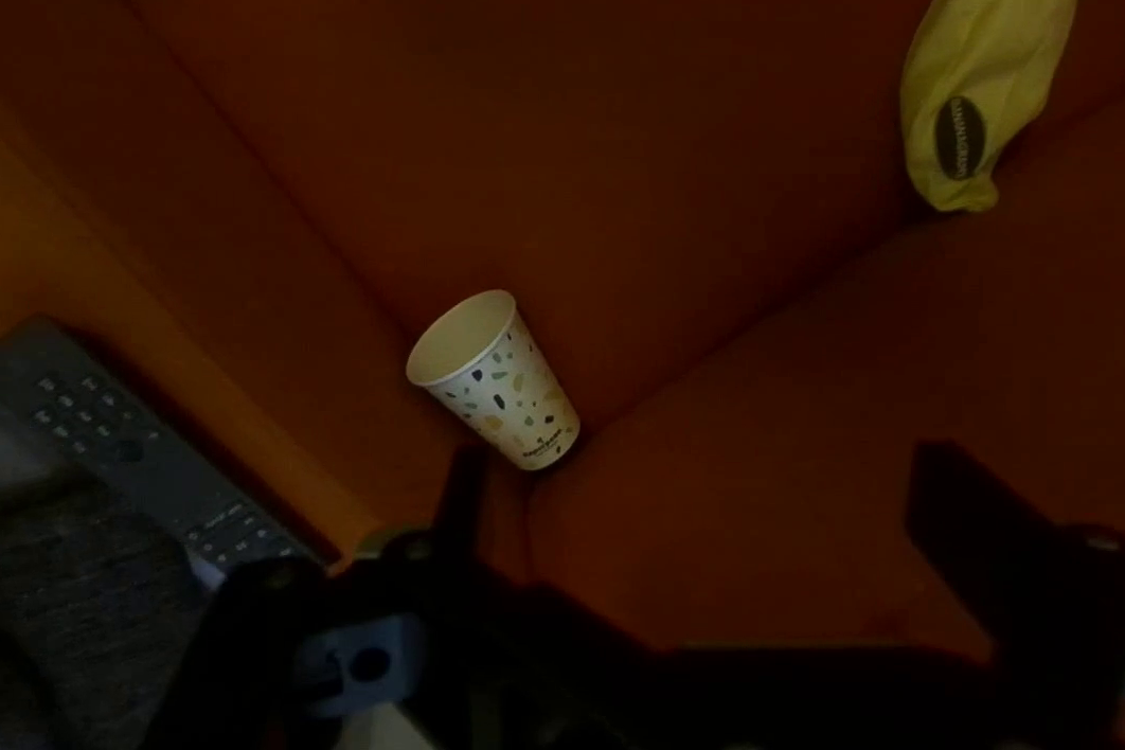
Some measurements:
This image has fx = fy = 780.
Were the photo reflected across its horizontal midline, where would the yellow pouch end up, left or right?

right

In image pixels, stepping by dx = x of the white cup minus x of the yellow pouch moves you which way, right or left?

left

